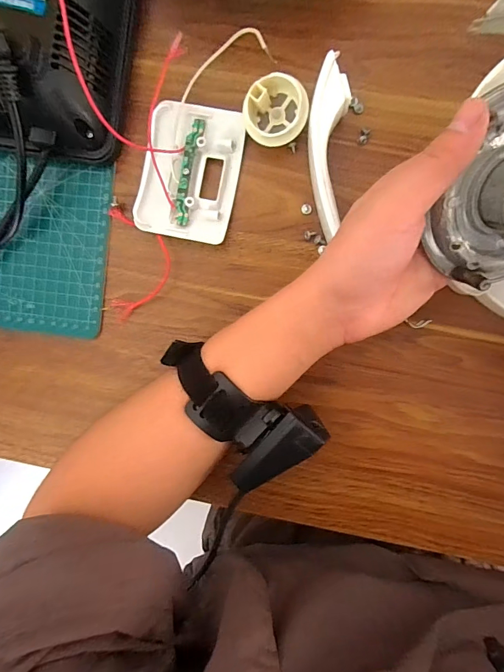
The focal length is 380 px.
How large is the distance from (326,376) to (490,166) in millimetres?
172

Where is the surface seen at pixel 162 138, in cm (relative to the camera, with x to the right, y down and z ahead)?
(-6.9, -15.3, 29.7)

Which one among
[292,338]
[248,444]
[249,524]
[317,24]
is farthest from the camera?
[249,524]

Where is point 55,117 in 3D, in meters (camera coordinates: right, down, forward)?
(-0.141, -0.157, 0.277)

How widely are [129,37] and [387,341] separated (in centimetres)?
31.1

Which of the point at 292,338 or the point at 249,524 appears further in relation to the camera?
the point at 249,524

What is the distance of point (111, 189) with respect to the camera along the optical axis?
1.008 ft

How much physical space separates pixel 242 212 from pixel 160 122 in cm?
9.2

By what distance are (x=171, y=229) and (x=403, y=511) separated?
0.287 metres

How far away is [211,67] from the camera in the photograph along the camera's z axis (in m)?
0.295

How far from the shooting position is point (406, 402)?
0.984 ft

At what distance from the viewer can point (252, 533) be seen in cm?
38.2

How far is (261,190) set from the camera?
0.988 ft

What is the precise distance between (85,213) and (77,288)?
0.061 metres

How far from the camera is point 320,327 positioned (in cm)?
22.8

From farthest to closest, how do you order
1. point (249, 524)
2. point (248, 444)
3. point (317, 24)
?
point (249, 524) > point (317, 24) > point (248, 444)

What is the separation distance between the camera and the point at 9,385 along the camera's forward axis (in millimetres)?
323

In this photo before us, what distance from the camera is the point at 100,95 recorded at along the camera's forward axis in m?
0.284

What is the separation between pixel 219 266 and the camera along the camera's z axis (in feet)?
1.004

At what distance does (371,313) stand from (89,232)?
0.229 meters

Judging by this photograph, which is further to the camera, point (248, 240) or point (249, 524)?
point (249, 524)

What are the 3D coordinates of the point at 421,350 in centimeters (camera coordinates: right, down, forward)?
(13.1, 1.1, 29.6)

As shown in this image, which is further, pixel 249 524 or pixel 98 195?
pixel 249 524
